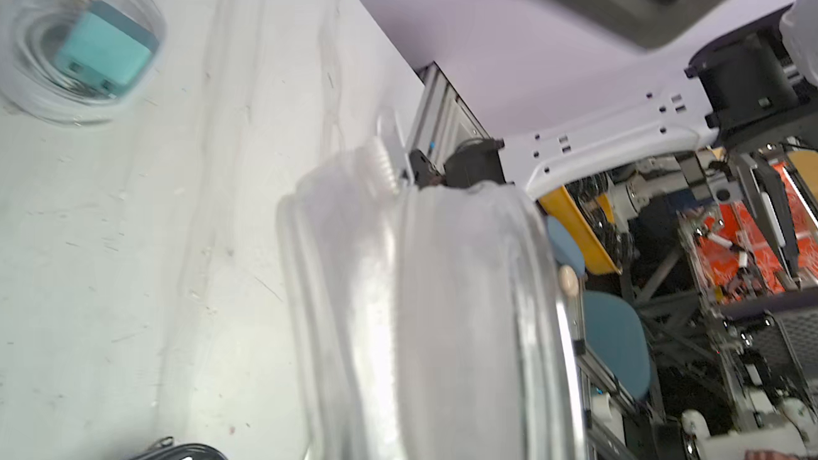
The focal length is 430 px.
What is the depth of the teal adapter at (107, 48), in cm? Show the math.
True span ≈ 5.5 cm
Edges: (83, 85), (128, 17)
Apparent span = √((128 - 83)² + (85 - 17)²) = 82 px
Depth = focal length × true span / apparent span = 430 × 5.5 / 82 = 28.8 cm
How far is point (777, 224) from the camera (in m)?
0.637
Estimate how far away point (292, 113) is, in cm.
43.7
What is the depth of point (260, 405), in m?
0.311
